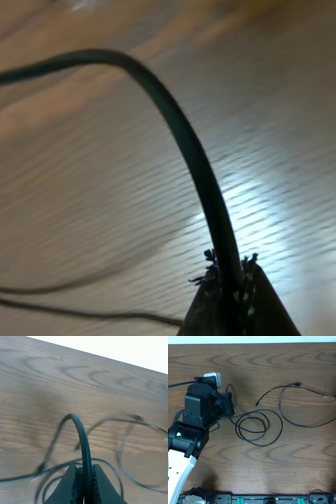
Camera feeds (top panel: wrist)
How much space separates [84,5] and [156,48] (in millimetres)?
38

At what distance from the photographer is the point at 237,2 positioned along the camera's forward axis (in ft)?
0.523

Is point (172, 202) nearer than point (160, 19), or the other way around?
point (160, 19)

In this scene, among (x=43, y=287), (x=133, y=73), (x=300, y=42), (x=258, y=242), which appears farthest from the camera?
(x=43, y=287)

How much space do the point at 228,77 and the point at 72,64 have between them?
7.9cm

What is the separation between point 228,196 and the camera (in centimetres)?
20.0

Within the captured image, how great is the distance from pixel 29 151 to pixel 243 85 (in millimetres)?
126

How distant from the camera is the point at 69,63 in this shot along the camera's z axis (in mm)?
189

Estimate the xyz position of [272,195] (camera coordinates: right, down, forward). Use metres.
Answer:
(0.059, 0.016, 0.195)

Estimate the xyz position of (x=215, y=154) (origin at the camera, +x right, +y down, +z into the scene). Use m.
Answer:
(0.026, -0.007, 0.192)

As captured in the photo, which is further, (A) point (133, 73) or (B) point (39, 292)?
(B) point (39, 292)

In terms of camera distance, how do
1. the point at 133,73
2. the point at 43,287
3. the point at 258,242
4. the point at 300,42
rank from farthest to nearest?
the point at 43,287 > the point at 258,242 > the point at 133,73 > the point at 300,42

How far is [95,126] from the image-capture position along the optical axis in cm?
20.0

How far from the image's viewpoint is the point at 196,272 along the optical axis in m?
0.227

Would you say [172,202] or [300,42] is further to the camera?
[172,202]

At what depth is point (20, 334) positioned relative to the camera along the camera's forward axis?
0.283m

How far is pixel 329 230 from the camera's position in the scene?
196 mm

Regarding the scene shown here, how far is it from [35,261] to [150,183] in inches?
3.99

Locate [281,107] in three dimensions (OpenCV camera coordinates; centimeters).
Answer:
(5.8, -3.1, 17.4)

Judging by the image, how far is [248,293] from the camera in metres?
0.076

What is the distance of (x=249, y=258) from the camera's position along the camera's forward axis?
0.705 ft

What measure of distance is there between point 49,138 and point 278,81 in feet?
0.419
